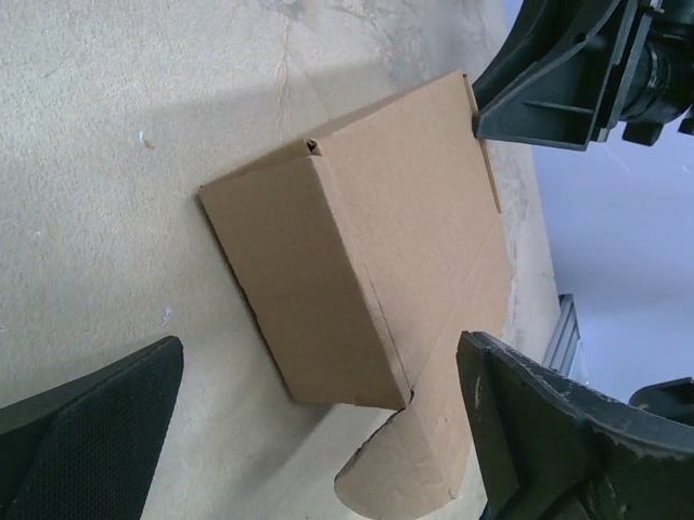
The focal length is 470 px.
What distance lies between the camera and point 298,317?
0.540 ft

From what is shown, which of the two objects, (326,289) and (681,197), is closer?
(326,289)

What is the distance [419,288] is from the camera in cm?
17.8

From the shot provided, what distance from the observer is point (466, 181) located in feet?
0.81

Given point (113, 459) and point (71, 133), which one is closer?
point (113, 459)

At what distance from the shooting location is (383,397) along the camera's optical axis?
0.525ft

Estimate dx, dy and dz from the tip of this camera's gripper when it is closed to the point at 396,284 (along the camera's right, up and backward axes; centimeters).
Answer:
(2.4, 1.7, -1.5)

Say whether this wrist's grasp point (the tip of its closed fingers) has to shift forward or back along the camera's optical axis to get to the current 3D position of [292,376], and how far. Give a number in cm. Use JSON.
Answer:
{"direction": "forward", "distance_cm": 3.6}

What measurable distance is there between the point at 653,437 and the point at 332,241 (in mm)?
93

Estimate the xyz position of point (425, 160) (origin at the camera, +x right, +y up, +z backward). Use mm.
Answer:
(34, 43, -203)

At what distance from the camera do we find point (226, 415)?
166 millimetres

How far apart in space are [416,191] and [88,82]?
12.0cm

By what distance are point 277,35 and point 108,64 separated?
3.61 inches

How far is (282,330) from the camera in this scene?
0.569 feet

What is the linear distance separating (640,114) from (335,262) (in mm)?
291

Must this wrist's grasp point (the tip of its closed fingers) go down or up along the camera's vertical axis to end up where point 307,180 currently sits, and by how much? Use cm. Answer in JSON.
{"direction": "up", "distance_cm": 4.8}

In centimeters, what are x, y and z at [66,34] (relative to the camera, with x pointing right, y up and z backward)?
(-8.2, 6.6, -13.6)

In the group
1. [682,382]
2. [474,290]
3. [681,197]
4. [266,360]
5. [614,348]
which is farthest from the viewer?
[614,348]

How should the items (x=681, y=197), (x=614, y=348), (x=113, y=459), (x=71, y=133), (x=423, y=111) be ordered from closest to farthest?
(x=113, y=459) < (x=71, y=133) < (x=423, y=111) < (x=681, y=197) < (x=614, y=348)

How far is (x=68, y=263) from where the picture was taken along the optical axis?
0.422 feet

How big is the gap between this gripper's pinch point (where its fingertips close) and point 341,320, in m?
0.009

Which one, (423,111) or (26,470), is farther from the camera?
(423,111)

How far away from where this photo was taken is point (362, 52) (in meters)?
0.28

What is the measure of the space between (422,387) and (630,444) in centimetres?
10.2

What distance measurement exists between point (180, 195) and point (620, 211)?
0.65 m

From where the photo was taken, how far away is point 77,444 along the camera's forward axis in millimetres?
92

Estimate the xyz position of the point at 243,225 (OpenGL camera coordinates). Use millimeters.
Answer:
(-35, 11, -156)
